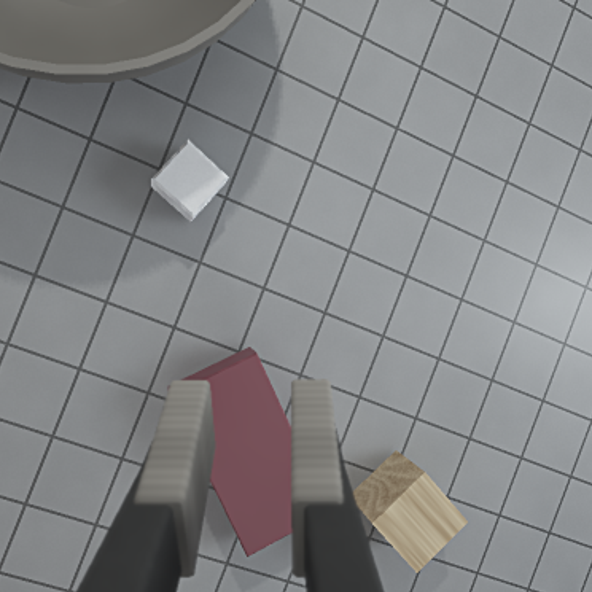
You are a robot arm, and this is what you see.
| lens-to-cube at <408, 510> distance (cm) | 25.0 |
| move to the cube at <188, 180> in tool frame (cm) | 3.3 left, 2.1 up and 12.3 forward |
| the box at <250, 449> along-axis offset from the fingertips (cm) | 8.1 |
